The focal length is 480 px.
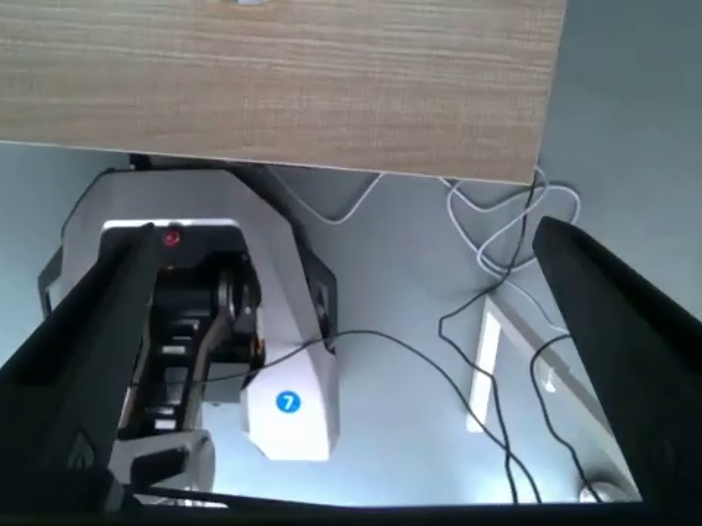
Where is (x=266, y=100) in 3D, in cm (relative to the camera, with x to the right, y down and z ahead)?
(-5.6, -10.9, 31.6)

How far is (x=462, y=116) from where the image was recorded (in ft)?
1.056

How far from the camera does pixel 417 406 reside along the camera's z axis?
1186mm

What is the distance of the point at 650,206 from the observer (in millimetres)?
1093

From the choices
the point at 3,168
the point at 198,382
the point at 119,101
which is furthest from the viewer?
the point at 3,168

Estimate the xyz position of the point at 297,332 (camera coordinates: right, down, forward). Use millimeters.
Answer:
(-105, 134, 922)

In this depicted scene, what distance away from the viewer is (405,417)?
3.913ft

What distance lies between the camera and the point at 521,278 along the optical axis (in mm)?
1108

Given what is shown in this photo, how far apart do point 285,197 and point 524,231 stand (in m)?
0.532

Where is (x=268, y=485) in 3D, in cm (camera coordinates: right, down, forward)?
(-21.6, 58.2, 123.1)

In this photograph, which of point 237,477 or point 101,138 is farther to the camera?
point 237,477

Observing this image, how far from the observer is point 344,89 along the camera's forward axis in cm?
31.5

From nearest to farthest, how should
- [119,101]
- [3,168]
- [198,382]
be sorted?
[119,101] < [198,382] < [3,168]

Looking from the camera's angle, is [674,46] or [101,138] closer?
[101,138]

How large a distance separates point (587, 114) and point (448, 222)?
0.360 m

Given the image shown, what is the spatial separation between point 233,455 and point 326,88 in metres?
1.111

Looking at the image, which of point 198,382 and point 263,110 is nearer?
point 263,110

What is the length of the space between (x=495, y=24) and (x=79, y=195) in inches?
39.51

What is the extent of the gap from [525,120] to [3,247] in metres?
1.181

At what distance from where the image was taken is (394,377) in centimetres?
116.9

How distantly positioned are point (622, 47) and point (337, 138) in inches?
38.14

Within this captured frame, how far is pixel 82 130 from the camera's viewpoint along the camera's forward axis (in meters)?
0.317

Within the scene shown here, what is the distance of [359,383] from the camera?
1.171 metres
